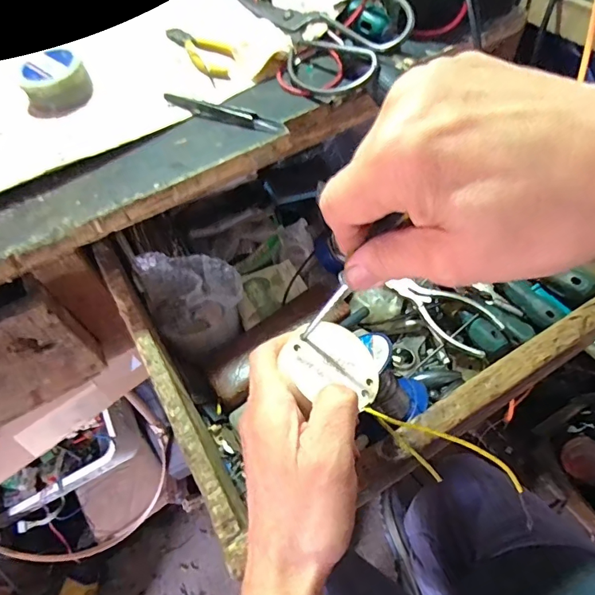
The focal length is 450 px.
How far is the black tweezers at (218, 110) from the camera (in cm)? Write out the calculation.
Opposite edges: (166, 100), (287, 128)
Real span parallel to the image plane ≈ 9.9 cm
Span in pixels = √((287 − 166)² + (128 − 100)²) = 124 px
Distance from the camera = focal length × real span / span in pixels = 450 × 9.9 / 124 = 35.9 cm
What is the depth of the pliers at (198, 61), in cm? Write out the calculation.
Opposite edges: (166, 35), (235, 55)
Real span parallel to the image plane ≈ 6.6 cm
Span in pixels = √((235 − 166)² + (55 − 35)²) = 72 px
Distance from the camera = focal length × real span / span in pixels = 450 × 6.6 / 72 = 41.2 cm
